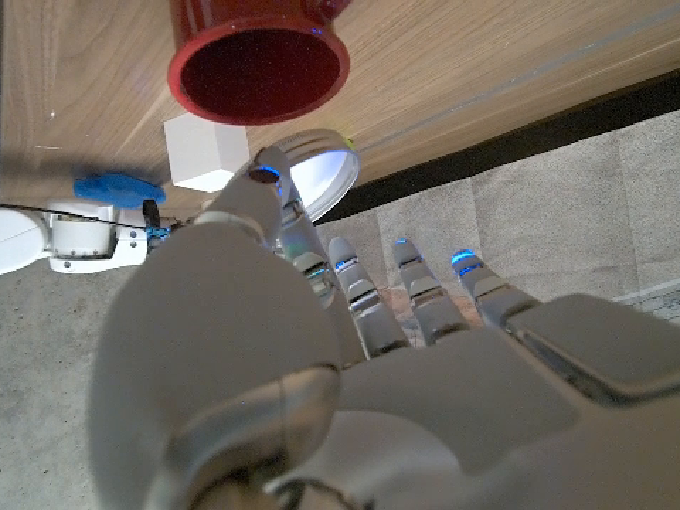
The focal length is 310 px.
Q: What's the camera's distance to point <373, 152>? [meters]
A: 0.608
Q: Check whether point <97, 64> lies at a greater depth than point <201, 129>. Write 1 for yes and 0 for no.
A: 0
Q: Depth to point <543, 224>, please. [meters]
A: 0.605
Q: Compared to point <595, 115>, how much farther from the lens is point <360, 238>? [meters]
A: 0.288
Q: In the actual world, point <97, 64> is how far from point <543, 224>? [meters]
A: 0.673
